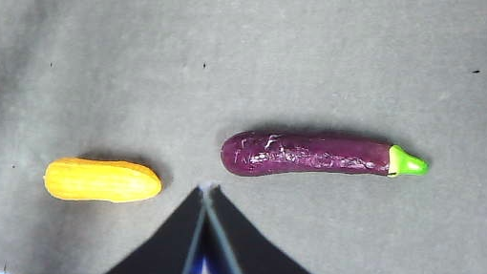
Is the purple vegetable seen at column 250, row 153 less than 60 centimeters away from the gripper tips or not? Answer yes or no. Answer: yes
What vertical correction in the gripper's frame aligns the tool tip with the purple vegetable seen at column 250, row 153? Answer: down by 9.7 centimeters
